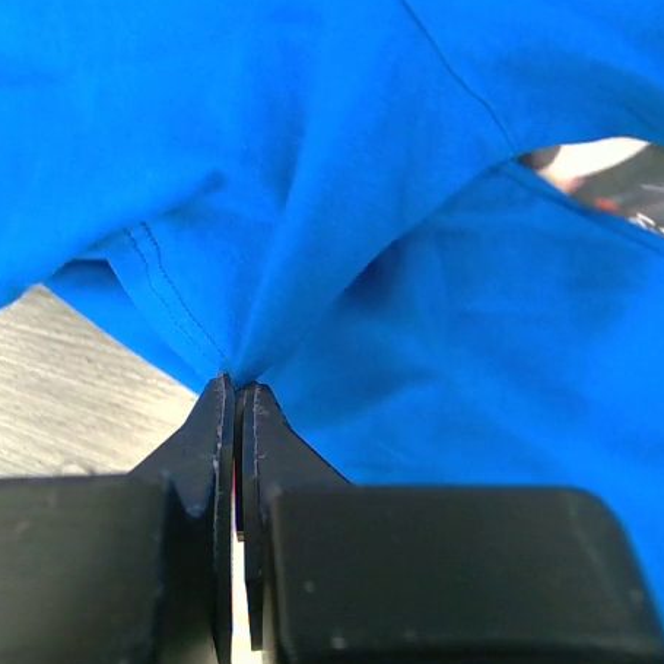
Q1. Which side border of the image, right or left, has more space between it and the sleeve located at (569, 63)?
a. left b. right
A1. a

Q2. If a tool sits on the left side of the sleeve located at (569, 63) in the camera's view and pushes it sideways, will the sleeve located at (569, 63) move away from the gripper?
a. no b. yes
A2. b

